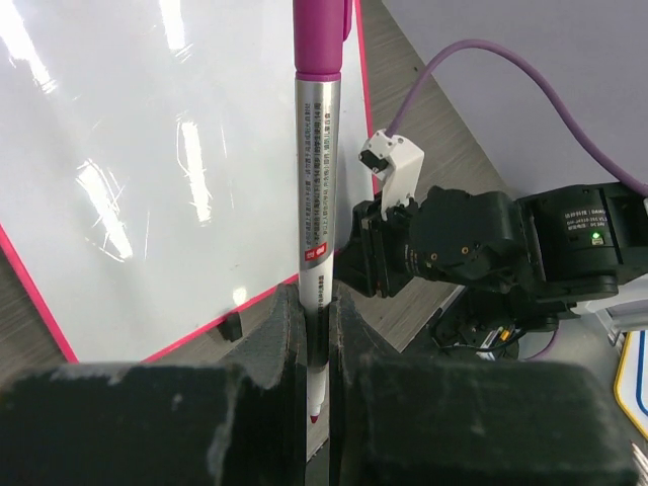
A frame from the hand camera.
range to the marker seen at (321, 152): 94 millimeters.
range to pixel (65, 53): 244 millimeters.
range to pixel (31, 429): 30 millimeters.
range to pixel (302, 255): 111 millimeters.
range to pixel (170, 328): 341 millimeters.
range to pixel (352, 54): 402 millimeters.
